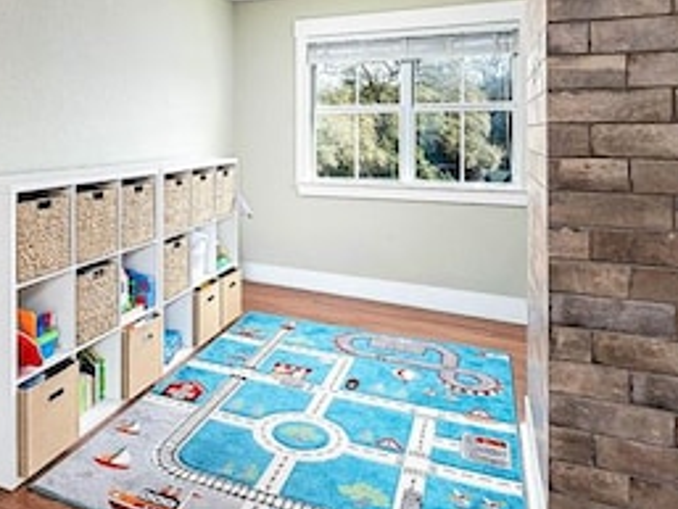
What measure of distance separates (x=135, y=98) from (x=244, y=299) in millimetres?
1920

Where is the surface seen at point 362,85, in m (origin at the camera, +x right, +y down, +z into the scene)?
(0.15, -1.36, 4.98)

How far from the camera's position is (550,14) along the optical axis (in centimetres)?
201

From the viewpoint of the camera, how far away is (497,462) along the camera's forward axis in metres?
2.89

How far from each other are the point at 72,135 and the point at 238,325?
5.99 feet

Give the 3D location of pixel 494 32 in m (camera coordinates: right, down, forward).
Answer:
(1.04, -1.60, 4.60)

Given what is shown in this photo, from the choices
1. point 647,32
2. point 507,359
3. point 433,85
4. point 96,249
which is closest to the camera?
point 647,32

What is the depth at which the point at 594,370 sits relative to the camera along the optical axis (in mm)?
2179

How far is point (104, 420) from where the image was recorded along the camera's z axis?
2.80 metres

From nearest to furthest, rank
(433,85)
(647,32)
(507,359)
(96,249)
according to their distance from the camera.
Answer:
1. (647,32)
2. (96,249)
3. (507,359)
4. (433,85)

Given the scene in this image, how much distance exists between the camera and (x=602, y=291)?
2136mm

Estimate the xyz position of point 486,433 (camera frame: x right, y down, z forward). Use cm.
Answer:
(56, 73, 313)

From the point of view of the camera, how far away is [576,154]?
2073mm

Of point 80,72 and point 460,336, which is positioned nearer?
point 80,72

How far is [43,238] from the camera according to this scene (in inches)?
90.1

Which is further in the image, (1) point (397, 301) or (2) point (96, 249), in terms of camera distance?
(1) point (397, 301)

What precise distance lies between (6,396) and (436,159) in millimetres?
3597

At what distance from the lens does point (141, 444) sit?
265cm

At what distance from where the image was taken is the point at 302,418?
303 cm

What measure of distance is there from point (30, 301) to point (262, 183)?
2.92 m

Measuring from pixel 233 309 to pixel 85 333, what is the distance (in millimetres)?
1713

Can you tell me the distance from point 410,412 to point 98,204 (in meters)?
1.73
